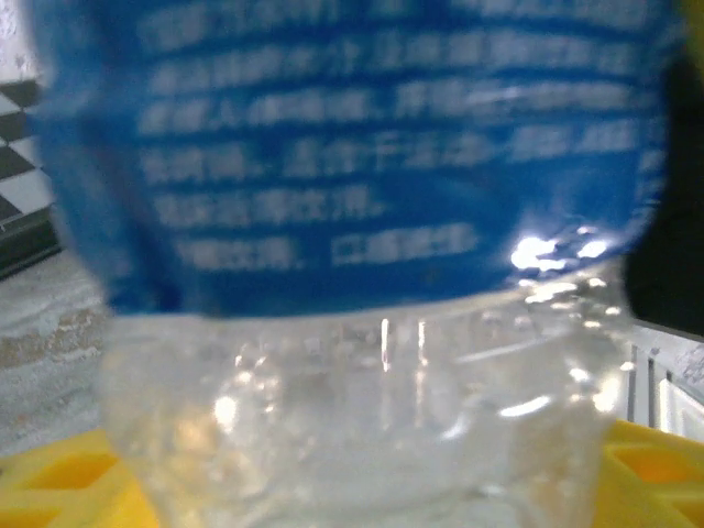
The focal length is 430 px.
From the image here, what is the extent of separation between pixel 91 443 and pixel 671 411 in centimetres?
69.5

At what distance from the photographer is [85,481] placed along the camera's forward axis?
7.2 centimetres

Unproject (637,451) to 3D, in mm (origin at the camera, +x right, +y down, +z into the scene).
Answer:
(45, 30, 69)

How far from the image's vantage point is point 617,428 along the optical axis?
74 millimetres

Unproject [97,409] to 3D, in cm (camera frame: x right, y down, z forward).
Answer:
(-18.9, 10.6, 31.1)

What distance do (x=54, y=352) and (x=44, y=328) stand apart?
0.93 inches

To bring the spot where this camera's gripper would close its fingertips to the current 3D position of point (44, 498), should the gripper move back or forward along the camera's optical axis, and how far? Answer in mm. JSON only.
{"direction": "back", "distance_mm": 35}

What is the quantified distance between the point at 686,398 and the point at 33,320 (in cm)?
77.5

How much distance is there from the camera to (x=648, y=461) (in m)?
0.07

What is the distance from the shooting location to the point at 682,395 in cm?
59.9

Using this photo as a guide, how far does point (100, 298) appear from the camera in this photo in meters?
0.37

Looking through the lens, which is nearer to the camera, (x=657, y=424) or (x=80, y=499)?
(x=80, y=499)

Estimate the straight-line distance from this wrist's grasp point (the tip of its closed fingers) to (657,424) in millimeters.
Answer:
606

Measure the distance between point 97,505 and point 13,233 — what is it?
0.36m

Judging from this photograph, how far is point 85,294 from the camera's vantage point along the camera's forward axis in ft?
1.19

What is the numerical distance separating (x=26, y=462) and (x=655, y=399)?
0.69 m

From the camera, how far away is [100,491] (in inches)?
2.35

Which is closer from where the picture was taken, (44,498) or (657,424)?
(44,498)

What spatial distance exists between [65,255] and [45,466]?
14.96 inches

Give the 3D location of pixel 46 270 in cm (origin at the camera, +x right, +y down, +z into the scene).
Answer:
(-26.5, 0.5, 36.4)

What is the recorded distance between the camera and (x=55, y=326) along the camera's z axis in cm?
33.7

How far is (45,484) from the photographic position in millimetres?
63

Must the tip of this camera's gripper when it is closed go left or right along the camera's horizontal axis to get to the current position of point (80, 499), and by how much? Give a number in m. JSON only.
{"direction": "left", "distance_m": 0.038}
